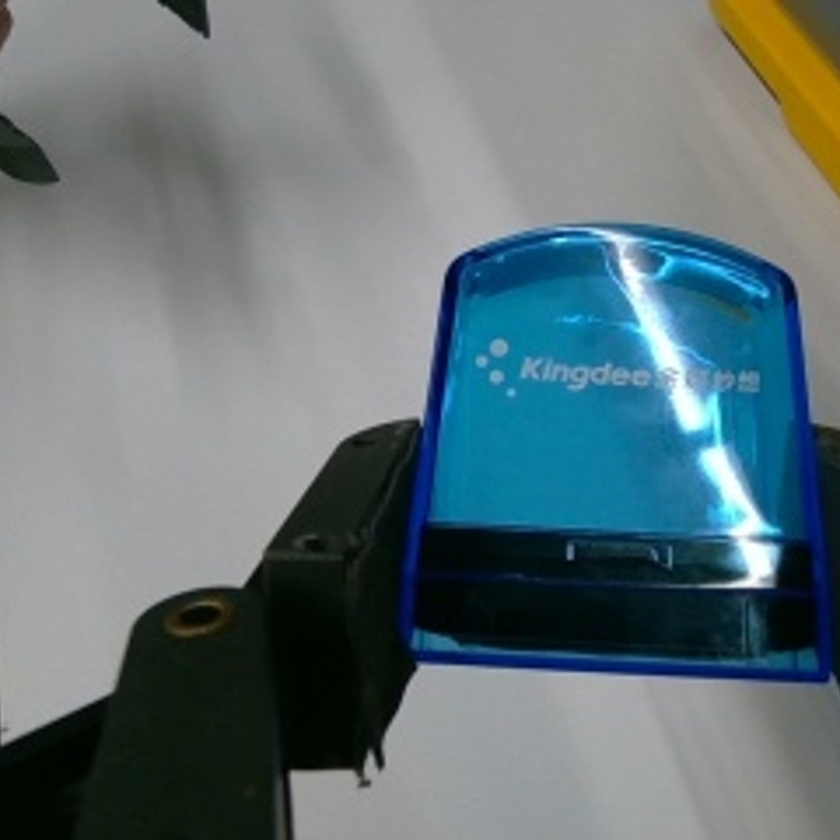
the blue translucent case distance from viewpoint = 8.1 centimetres.
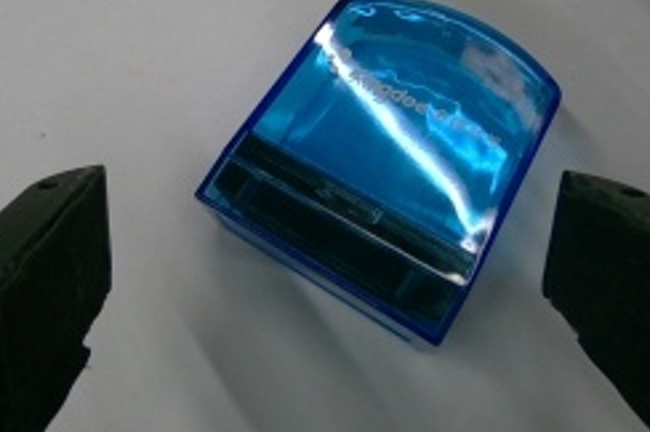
the small blue box distance from viewpoint = 10.7 centimetres.
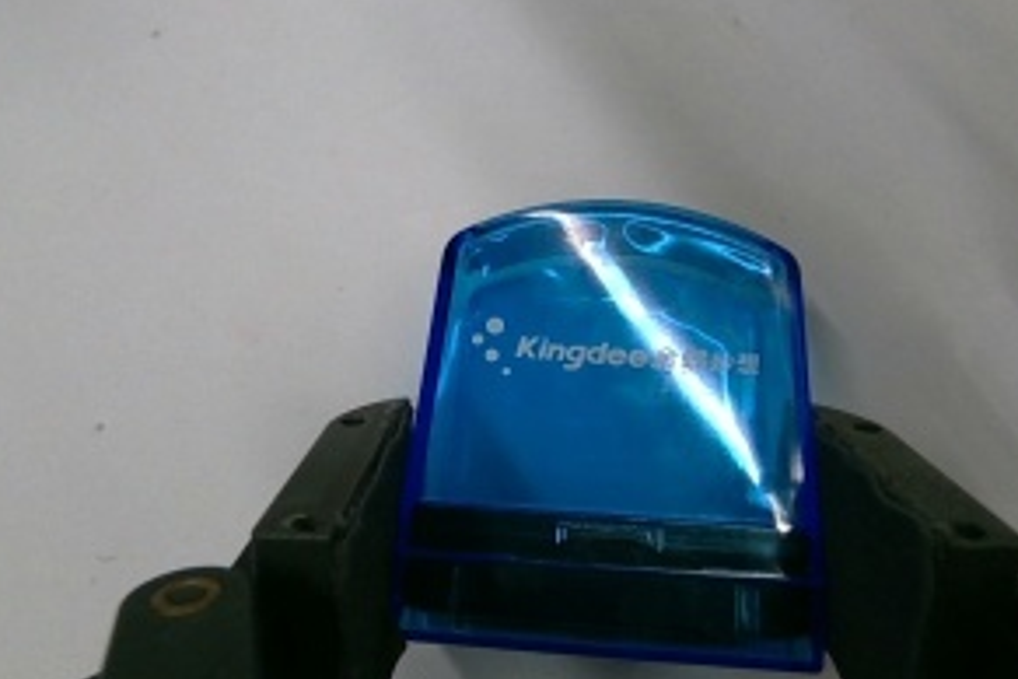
the blue translucent case distance from viewpoint = 7.8 centimetres.
